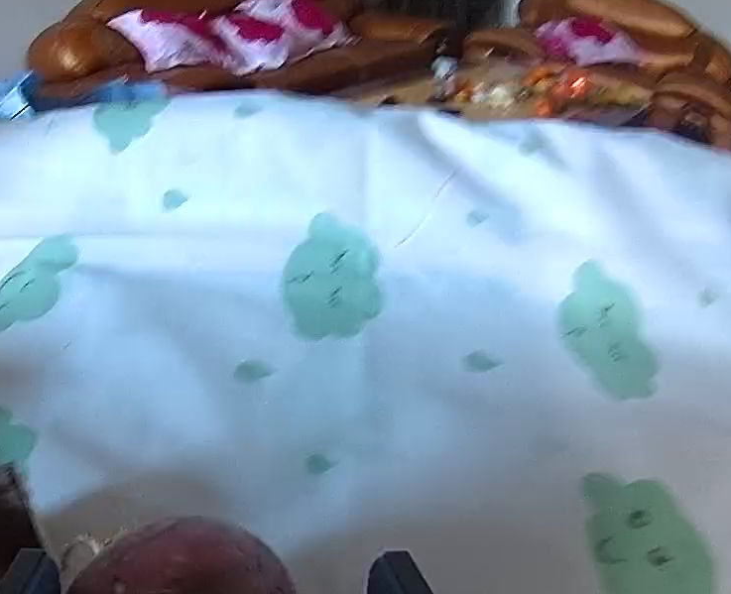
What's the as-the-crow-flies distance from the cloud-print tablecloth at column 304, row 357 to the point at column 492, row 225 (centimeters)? 10.7 centimeters or so.
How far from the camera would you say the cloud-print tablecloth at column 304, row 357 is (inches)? 8.9 inches, roughly.
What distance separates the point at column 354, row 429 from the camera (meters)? Somewhere near 0.196 meters.
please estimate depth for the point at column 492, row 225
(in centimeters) It's 26.9 centimeters away.
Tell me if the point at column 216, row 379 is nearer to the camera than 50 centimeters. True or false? true
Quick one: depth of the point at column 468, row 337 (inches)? It's roughly 9.5 inches from the lens.
